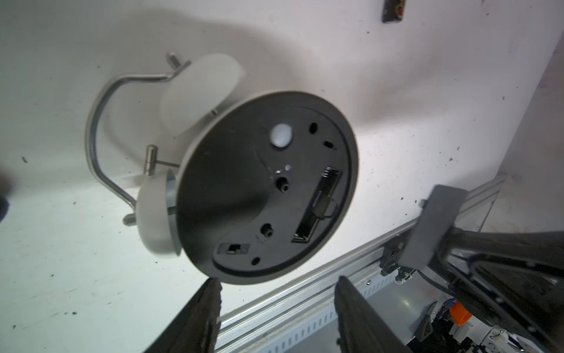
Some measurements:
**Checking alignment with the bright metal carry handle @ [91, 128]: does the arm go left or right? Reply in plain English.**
Relative to my fingers, the bright metal carry handle @ [91, 128] is on my left.

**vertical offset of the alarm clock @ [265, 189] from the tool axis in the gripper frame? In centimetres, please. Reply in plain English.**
The gripper's vertical error to the alarm clock @ [265, 189], expressed in its own frame, is 3.0 cm up.

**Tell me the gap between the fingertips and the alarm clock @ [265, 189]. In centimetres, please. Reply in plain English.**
Right now, the alarm clock @ [265, 189] is 4.6 cm from the gripper tips.

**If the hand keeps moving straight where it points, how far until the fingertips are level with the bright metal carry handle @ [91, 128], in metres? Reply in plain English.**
The approach-axis offset between the TCP and the bright metal carry handle @ [91, 128] is 0.047 m.

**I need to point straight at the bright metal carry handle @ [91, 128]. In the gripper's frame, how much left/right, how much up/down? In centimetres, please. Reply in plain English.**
Aligning the claw with the bright metal carry handle @ [91, 128] in the gripper frame takes 10.5 cm to the left and 6.0 cm up.

